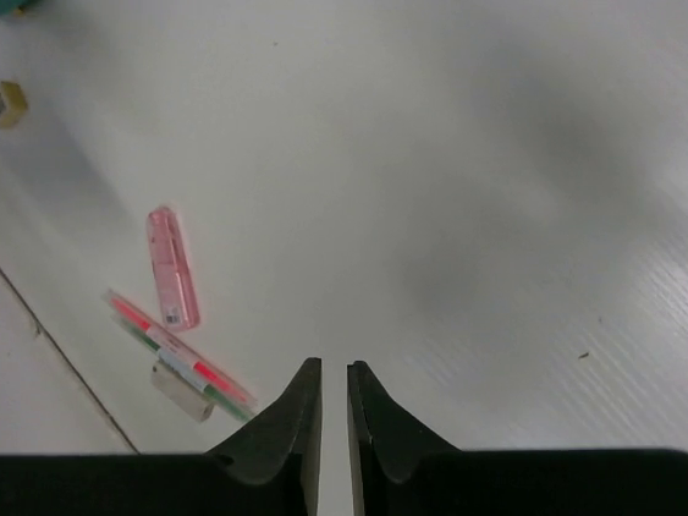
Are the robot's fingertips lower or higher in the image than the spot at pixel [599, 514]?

higher

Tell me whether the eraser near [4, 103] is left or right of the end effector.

left

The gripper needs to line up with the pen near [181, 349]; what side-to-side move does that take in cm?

left by 11

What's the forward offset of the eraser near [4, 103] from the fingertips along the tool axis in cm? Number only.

27

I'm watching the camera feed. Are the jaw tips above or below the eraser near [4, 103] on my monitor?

below

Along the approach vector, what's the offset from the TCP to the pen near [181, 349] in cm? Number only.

12

